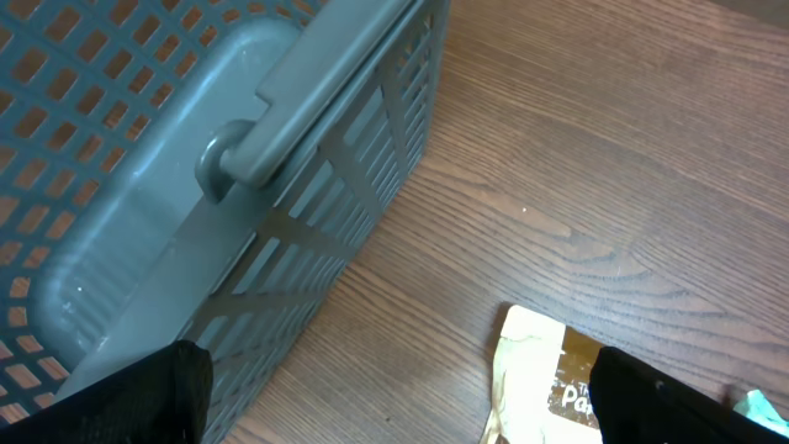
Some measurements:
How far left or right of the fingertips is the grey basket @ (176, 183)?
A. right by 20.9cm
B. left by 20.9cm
B.
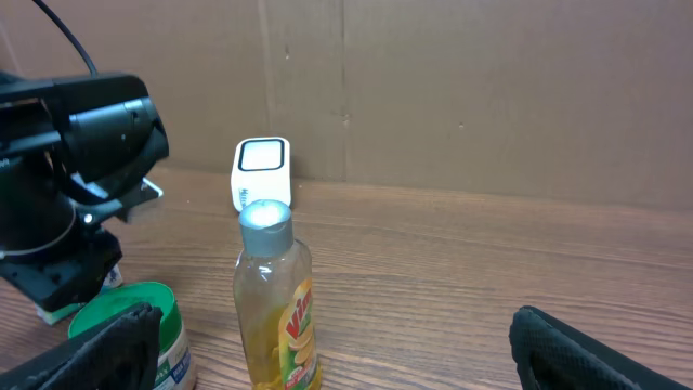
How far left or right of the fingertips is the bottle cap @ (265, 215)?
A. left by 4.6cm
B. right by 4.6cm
A.
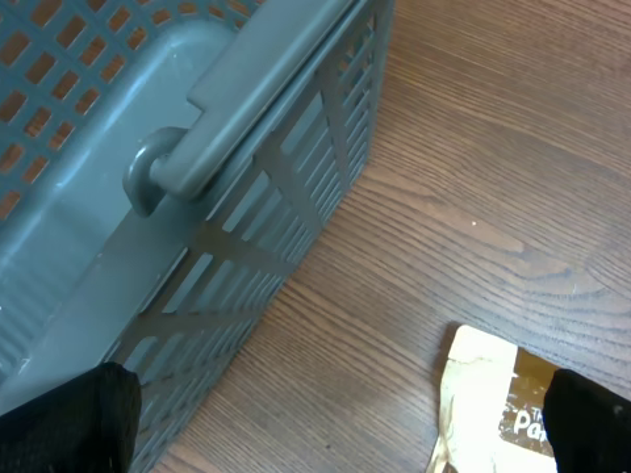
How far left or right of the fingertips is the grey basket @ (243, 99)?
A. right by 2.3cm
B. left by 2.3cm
B.
